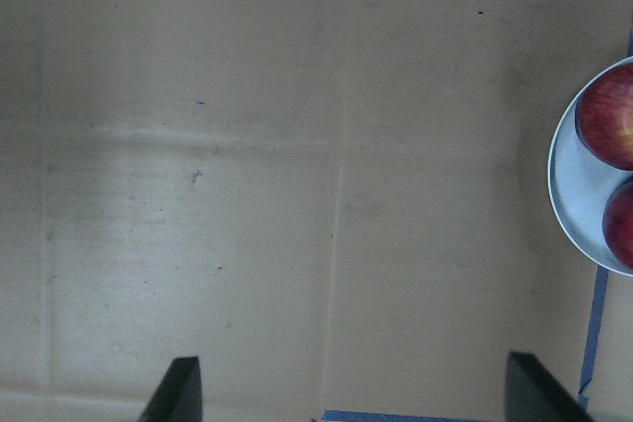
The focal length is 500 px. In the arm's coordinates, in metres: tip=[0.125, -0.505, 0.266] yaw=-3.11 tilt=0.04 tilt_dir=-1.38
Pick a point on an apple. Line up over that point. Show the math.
Apple: pixel (616, 108)
Spot straight below the gripper: (332, 236)
Error right in the image ≈ 0.197 m
Error up in the image ≈ 0.097 m
Image right, in the arm's axes = (cos(yaw), sin(yaw)) = (cos(-3.11), sin(-3.11)) = (-1.000, -0.032)
Image up, in the arm's axes = (-sin(yaw), cos(yaw)) = (0.032, -1.000)
Move = error right · image right + error up · image up = 0.197 · (-1.000, -0.032) + 0.097 · (0.032, -1.000) = (-0.194, -0.103) m
New position = tip + move = (0.125, -0.505) + (-0.194, -0.103) = (-0.069, -0.608) m
Length of the move = √((-0.194)² + (-0.103)²) = 0.220 m
Already lined up (within 0.02 m)? 0.220 ≥ 0.02, so no
